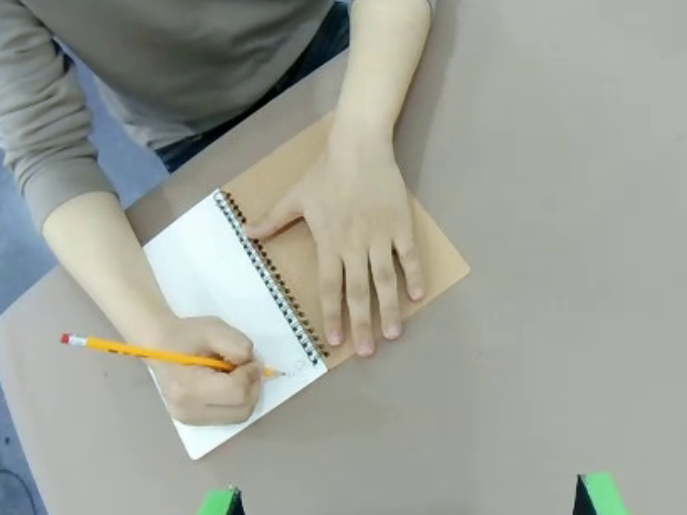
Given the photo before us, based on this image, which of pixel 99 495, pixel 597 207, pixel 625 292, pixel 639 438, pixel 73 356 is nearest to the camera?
pixel 639 438

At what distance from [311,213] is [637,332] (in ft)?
0.91

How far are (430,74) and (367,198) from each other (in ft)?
0.52

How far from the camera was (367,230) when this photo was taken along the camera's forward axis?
18.93 inches

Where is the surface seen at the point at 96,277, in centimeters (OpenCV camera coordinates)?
(-21.6, 1.5, 50.3)

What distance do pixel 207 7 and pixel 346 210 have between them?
1.011ft

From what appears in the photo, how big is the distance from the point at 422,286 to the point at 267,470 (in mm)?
195

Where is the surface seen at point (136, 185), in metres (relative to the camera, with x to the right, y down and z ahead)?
(-0.611, -0.219, 1.727)

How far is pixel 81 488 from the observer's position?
0.51 meters

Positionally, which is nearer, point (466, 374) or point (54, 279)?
point (466, 374)

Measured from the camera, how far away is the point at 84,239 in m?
0.51

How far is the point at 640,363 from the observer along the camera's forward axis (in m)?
0.42

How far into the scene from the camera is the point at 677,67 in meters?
0.49

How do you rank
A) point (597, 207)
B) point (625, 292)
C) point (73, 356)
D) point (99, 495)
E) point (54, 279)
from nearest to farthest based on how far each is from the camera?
point (625, 292) < point (597, 207) < point (99, 495) < point (73, 356) < point (54, 279)

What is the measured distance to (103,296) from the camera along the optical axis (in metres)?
0.50

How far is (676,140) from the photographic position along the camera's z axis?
468 millimetres

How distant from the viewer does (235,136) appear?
589 millimetres

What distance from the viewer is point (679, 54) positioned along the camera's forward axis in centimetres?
49.3

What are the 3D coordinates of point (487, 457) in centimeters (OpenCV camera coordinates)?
(10.8, 14.8, 42.8)

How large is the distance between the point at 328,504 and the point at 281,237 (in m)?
0.23

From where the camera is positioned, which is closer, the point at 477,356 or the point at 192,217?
the point at 477,356

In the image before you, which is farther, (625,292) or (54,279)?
(54,279)

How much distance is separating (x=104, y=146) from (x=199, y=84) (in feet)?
4.18
